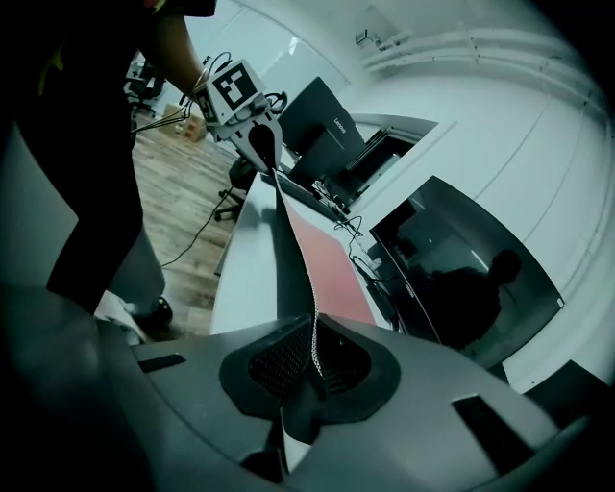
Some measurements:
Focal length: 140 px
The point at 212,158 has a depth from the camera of 1779 mm.
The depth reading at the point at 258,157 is 232 mm.
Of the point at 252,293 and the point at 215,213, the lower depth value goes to the point at 252,293.
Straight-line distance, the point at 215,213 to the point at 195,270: 620 mm.
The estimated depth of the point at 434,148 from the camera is 671 mm.
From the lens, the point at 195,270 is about 800 mm away.
